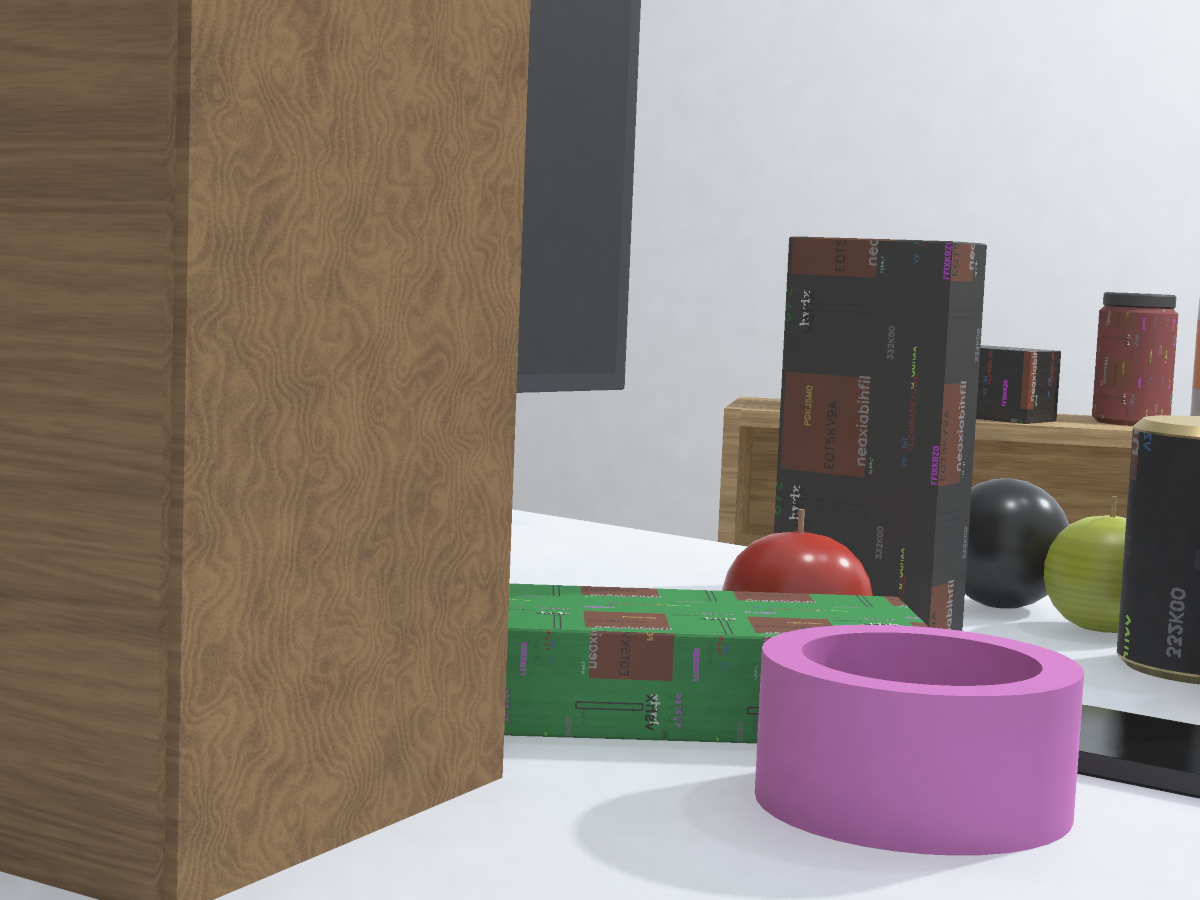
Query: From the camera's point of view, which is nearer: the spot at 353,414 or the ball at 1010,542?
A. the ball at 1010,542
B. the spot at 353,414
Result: B. the spot at 353,414
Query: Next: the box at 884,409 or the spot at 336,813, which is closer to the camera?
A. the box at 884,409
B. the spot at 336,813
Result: B. the spot at 336,813
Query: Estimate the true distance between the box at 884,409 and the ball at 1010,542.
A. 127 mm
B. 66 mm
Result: A. 127 mm
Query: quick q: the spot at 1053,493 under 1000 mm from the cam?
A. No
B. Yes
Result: A. No
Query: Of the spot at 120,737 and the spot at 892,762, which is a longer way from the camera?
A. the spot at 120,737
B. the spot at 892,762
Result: B. the spot at 892,762
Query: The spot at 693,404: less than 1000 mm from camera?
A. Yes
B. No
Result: B. No
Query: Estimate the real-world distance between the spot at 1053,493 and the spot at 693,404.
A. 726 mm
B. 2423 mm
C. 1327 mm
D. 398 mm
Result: C. 1327 mm
